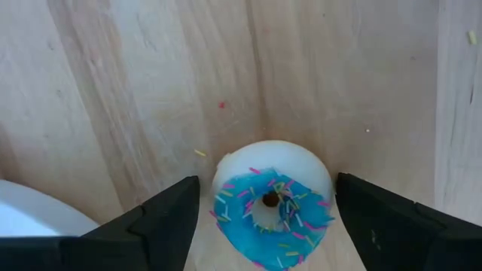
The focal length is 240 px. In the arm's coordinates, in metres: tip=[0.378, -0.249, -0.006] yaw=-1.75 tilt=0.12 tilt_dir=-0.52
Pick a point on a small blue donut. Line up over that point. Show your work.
Small blue donut: at (272, 207)
Going straight down, the gripper lands at: (265, 180)
Error right in the image ≈ 0.001 m
Error up in the image ≈ -0.007 m
Image right, in the arm's axes = (cos(yaw), sin(yaw)) = (cos(-1.75), sin(-1.75)) = (-0.178, -0.984)
Image up, in the arm's axes = (-sin(yaw), cos(yaw)) = (0.984, -0.178)
Move = error right × image right + error up × image up = 0.001 × (-0.178, -0.984) + (-0.007) × (0.984, -0.178) = (-0.007, 0.000) m
Target = tip + move = (0.378, -0.249) + (-0.007, 0.000) = (0.371, -0.249) m
Length of the move = √((-0.007)² + 0.000²) = 0.007 m
Lined up to begin with (within 0.02 m)? 0.007 < 0.02, so yes
